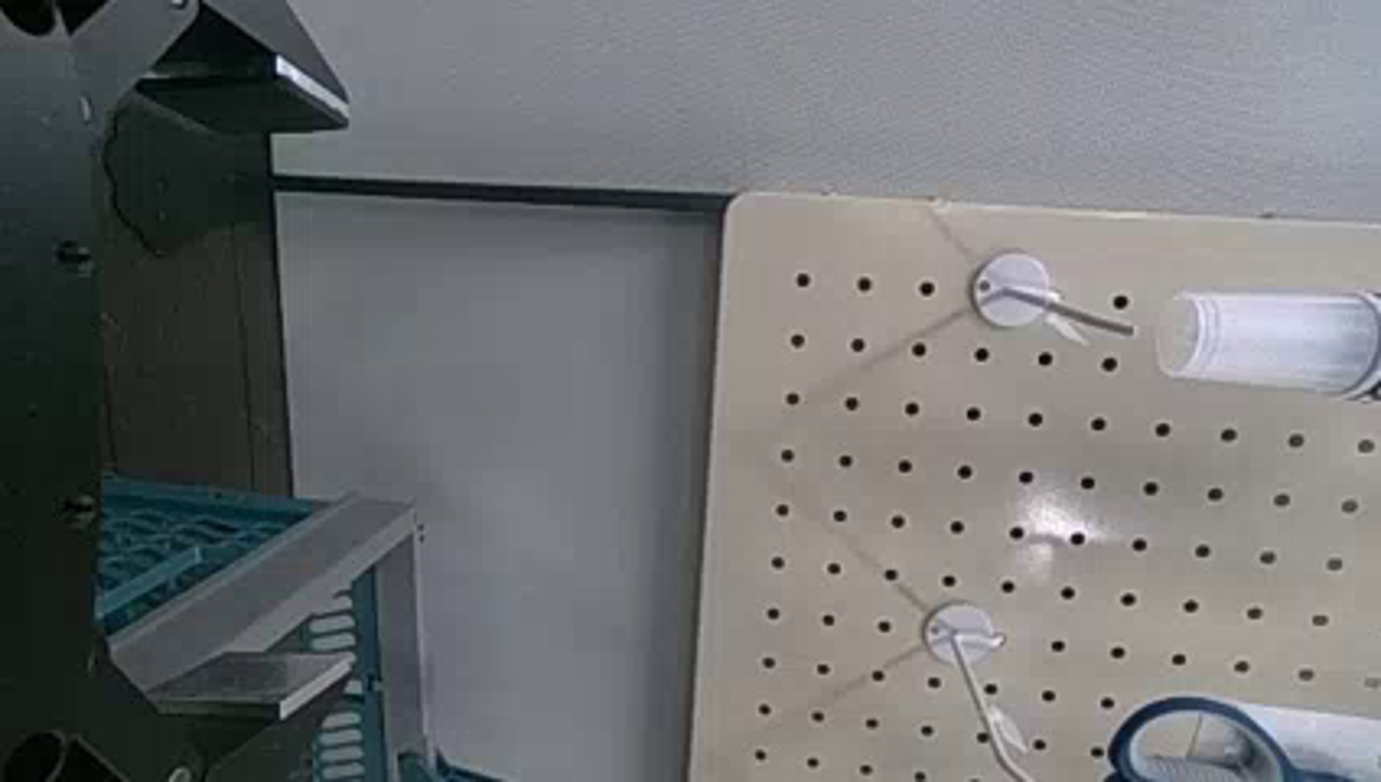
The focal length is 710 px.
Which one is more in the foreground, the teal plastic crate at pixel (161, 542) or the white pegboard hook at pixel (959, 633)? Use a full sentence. In this photo, of the teal plastic crate at pixel (161, 542) and the white pegboard hook at pixel (959, 633), the one closer to the camera is the teal plastic crate.
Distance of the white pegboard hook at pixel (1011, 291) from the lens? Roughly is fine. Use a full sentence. Seen from the camera, the white pegboard hook at pixel (1011, 291) lies at a depth of 32 cm.
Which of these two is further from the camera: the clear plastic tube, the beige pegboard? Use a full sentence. Of the clear plastic tube and the beige pegboard, the one with the larger depth is the beige pegboard.
